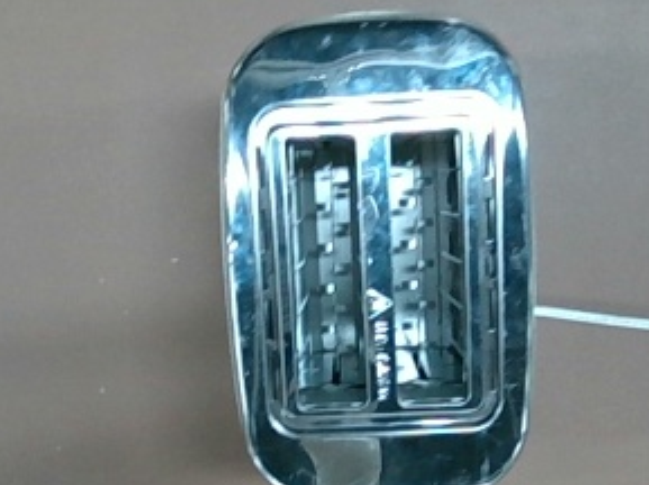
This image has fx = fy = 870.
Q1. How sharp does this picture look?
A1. Slightly blurry and grainy

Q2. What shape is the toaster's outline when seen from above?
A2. A rounded rectangle

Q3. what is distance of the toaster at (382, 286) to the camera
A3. 43.9 cm

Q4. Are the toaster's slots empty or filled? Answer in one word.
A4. Empty

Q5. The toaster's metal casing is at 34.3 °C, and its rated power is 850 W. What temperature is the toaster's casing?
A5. The toaster's casing is at 34.3 °C.

